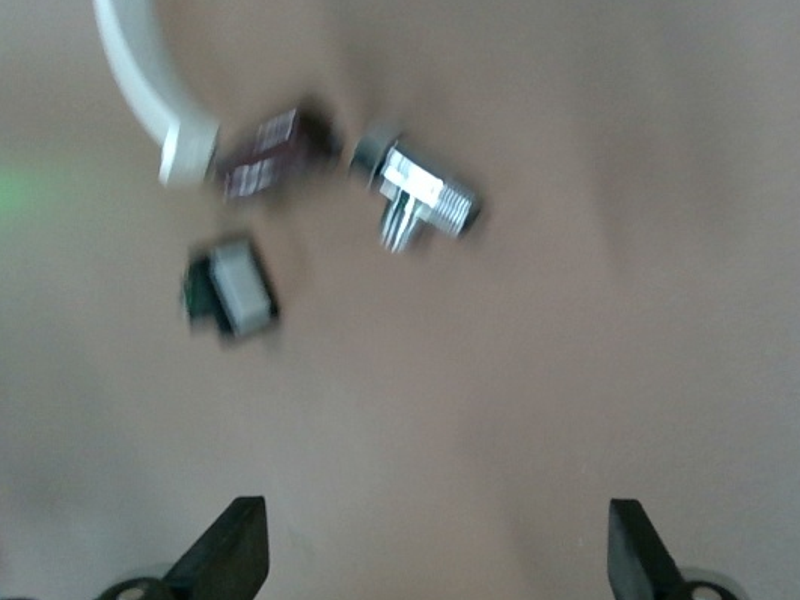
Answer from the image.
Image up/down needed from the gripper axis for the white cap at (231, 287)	up
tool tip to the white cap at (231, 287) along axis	14.5 cm
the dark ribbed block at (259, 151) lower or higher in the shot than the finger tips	higher
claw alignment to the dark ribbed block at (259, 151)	left: 8.8 cm, up: 12.6 cm
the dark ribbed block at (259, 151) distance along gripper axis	11.4 cm
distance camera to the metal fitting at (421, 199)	24.4 cm
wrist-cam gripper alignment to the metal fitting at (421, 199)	left: 1.2 cm, up: 10.1 cm
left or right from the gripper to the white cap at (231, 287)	left
